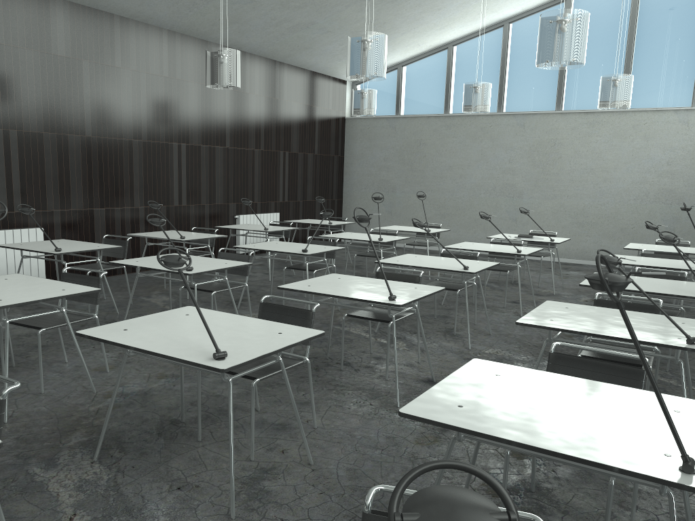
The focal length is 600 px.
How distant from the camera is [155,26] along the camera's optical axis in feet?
26.3

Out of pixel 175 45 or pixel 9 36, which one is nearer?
pixel 9 36

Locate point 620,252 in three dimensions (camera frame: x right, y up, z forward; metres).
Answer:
(4.47, 0.13, 9.87)

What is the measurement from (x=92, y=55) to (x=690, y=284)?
6797mm

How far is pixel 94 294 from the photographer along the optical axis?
158 inches

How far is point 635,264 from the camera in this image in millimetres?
5493

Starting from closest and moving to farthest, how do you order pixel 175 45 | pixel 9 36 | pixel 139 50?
pixel 9 36
pixel 139 50
pixel 175 45

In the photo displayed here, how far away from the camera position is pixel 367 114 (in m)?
8.62

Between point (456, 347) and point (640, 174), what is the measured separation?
6322 mm

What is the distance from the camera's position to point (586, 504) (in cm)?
264

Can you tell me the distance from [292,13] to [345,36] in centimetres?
149

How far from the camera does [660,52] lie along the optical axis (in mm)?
9515

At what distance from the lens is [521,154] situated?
34.5 feet

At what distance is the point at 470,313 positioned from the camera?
6.24 m

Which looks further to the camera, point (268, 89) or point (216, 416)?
point (268, 89)

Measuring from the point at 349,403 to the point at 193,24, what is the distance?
6.45m

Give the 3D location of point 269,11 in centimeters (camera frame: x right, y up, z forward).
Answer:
(-109, 345, 834)

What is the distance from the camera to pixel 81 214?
7297 mm

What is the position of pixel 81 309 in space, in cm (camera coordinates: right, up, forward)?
(-263, -48, 593)

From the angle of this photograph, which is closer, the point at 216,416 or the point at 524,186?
the point at 216,416

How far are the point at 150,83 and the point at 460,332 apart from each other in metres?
5.37

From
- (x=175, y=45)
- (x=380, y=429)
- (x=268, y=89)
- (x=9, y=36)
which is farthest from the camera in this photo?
(x=268, y=89)

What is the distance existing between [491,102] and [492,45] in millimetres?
1011
